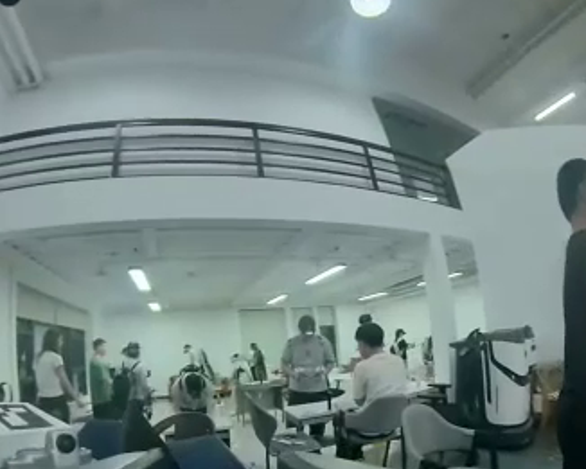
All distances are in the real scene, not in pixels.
Input: Next, the distance between point (79, 108) and point (446, 153). Round it.
Output: ~804cm
Input: i need the depth for point (383, 155)
Round it.
Output: ~467cm
Input: Do you think point (230, 180) or point (446, 153) is closer to the camera?
Output: point (230, 180)
Input: I'm trying to figure out how much farther back point (115, 329) is than point (141, 150). Any idea? Round it.
Output: ~237cm
Input: In this picture, how far from the camera is point (133, 99)? Round it.
Output: ~345cm
Input: Distance of point (79, 108) from the lens? Round it.
Output: ~309cm
Input: Any idea how far point (230, 180) is from point (383, 155)? Round it.
Output: ~273cm
